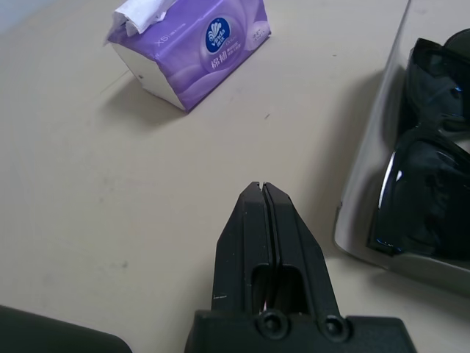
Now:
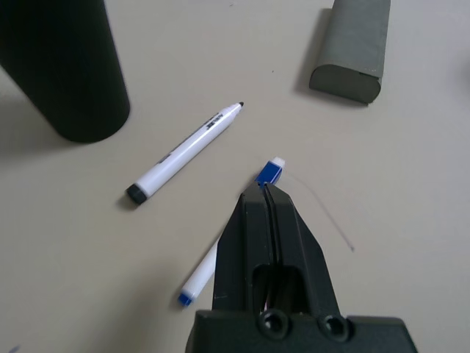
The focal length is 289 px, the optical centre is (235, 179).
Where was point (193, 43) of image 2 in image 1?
[229, 192]
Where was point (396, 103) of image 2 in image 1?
out of view
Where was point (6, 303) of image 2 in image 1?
out of view
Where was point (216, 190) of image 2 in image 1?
out of view
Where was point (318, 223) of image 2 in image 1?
out of view
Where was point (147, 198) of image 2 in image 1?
out of view
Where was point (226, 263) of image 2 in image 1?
on the gripper
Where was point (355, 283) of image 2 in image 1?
out of view
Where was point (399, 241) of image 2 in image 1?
out of view
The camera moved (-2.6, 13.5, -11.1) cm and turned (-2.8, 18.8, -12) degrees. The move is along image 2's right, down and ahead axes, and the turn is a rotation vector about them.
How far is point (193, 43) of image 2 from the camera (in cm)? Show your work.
In image 1: (229, 192)
Lens distortion: small
With the camera's turn undone = (229, 192) rotated by (2.8, -18.8, 12) degrees = (129, 166)
Disparity in y = 166 - 43 = 123 px
Pixels from centre = 166 - 179 = -13 px
Depth = (focal length * move down - pixels from centre * move ahead) / disparity = (289 * 13.5 - (-13) * (-11.1)) / 123 = (3901.5 - 144.3) / 123 = 3757.2 / 123 = 30.5 cm
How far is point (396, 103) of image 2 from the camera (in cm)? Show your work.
In image 1: out of view, so can't triangulate
Depth by eye ≈ 27.0 cm
